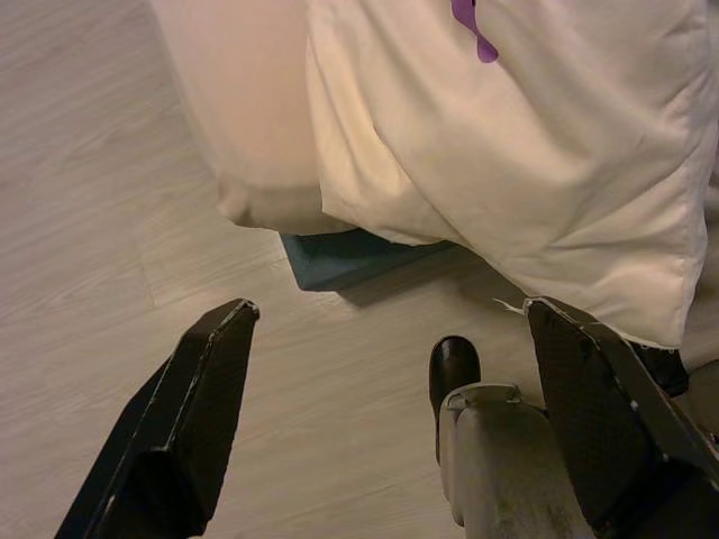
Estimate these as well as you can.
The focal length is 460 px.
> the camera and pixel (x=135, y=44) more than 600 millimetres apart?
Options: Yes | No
Yes
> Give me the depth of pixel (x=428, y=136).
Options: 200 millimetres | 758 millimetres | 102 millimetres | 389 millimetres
200 millimetres
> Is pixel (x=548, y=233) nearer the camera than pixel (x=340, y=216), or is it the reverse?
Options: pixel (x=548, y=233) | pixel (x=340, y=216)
pixel (x=548, y=233)
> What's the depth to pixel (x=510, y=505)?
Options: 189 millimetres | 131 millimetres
189 millimetres
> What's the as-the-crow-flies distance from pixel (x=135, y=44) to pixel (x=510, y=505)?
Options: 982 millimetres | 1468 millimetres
982 millimetres
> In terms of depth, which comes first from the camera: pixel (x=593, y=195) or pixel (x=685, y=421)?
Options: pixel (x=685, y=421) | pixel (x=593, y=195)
pixel (x=685, y=421)
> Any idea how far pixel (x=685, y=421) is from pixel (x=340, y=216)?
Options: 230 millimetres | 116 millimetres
230 millimetres
